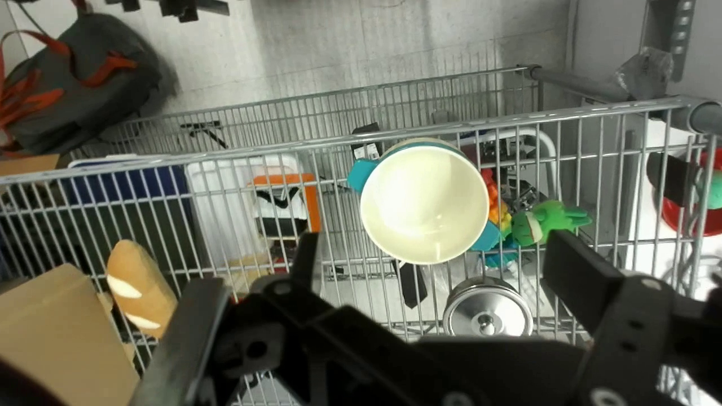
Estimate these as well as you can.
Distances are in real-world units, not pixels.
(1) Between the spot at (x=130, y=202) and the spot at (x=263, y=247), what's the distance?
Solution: Just about 47 cm.
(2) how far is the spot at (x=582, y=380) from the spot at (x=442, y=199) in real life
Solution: Roughly 38 cm in a straight line.
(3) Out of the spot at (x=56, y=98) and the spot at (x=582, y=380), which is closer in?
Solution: The spot at (x=582, y=380) is closer.
